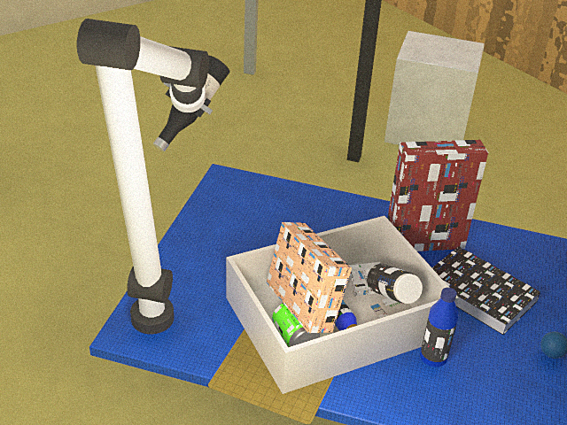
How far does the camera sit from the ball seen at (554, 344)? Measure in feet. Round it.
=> It's about 5 ft away.
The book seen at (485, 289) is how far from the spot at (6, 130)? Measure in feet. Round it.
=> About 8 ft apart.
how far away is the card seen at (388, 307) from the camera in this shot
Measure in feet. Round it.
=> Its depth is about 6 ft.
